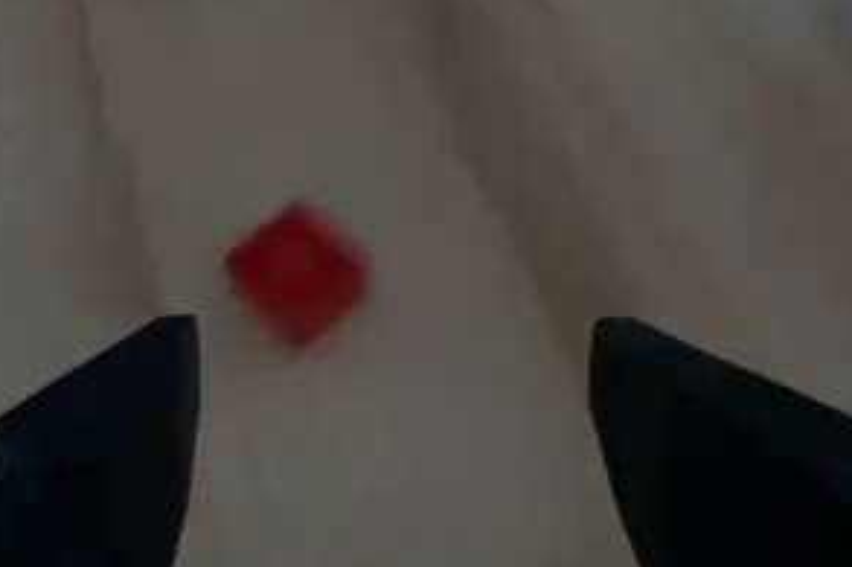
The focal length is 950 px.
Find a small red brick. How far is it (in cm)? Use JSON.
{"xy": [295, 266], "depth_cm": 27.8}
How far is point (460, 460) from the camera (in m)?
0.265
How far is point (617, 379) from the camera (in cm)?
9.8
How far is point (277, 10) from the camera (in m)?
0.359
